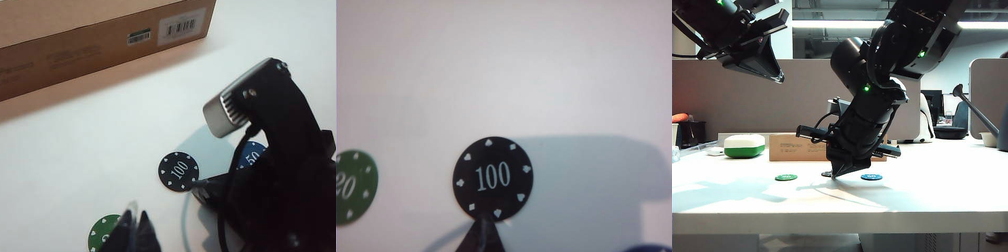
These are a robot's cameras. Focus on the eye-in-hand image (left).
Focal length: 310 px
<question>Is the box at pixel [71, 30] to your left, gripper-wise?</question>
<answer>yep</answer>
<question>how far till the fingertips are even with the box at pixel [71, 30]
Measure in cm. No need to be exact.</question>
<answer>22 cm in the pointing direction.</answer>
